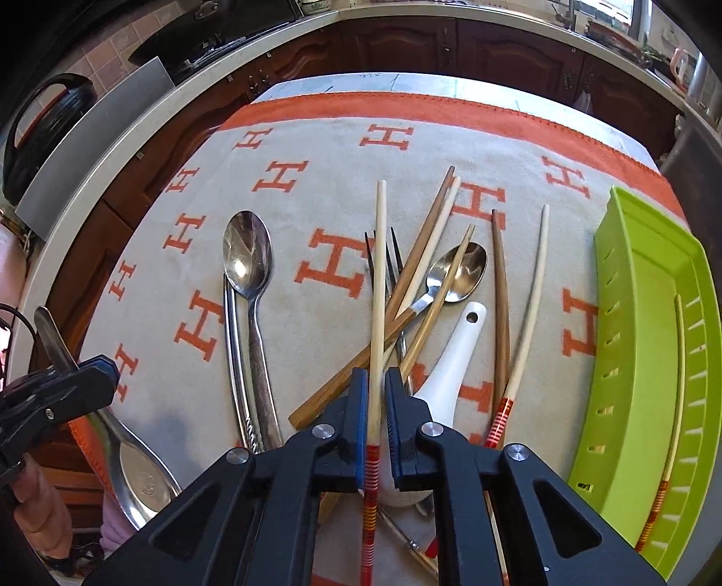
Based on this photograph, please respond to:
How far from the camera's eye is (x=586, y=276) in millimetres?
151

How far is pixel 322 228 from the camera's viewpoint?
19.3cm

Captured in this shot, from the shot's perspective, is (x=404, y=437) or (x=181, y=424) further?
(x=181, y=424)

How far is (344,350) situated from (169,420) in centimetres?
14.5

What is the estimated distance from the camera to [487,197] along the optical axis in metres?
0.186

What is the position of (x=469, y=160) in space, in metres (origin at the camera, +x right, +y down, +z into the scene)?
(0.084, -0.129, 0.205)

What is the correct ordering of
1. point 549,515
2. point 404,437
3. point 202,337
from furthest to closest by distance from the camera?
point 202,337 → point 404,437 → point 549,515

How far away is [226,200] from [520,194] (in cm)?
26.4

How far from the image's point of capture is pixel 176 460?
138mm

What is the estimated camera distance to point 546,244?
16.1 cm

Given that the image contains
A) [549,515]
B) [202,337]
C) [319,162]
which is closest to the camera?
[549,515]

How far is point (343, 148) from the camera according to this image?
0.231m

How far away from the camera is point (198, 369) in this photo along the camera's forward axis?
0.535 feet

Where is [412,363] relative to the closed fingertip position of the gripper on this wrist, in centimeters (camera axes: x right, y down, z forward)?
(1.8, -1.0, 0.6)

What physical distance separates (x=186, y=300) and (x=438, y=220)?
7.94 inches

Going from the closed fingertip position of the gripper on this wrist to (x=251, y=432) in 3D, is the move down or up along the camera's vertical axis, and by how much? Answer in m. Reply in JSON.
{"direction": "down", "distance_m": 0.036}

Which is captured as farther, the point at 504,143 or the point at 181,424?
the point at 504,143

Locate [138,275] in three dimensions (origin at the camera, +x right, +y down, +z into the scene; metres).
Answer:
(-0.250, -0.037, 0.214)

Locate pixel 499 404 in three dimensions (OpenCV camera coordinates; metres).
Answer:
(0.064, 0.048, 0.126)

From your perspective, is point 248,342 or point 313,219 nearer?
point 248,342

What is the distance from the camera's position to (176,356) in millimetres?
170

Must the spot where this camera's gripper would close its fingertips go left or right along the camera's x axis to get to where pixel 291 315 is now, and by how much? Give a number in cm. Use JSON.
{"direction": "left", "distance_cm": 5.2}

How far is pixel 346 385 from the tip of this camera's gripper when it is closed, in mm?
16

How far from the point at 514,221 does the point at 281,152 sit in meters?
0.235

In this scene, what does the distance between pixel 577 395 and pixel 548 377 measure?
0.080 ft

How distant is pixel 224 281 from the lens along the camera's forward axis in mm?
185

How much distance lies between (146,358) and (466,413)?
9.61 inches
